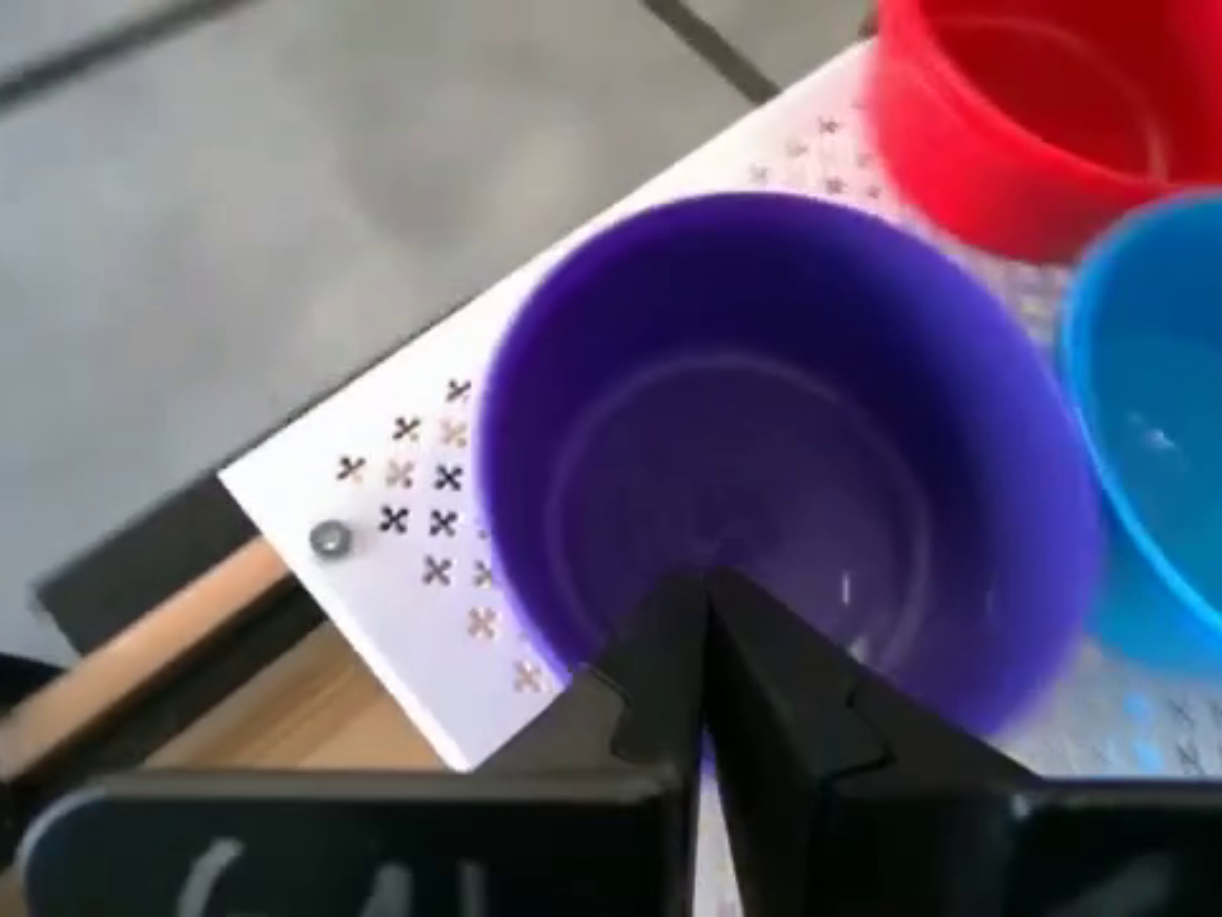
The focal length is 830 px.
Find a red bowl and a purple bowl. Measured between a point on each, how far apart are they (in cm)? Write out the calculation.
Red bowl: pixel (1067, 110), depth ≈ 25.0 cm
Purple bowl: pixel (772, 406), depth ≈ 19.1 cm
Offset across the image ≈ 13.8 cm
Depth offset = 25.0 − 19.1 = 5.9 cm
Distance = √(offset across the image² + depth offset²) = √(13.8² + 5.9²) = 15.0 cm
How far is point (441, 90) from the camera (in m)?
1.487
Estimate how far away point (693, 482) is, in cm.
18.4
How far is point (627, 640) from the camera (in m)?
0.081
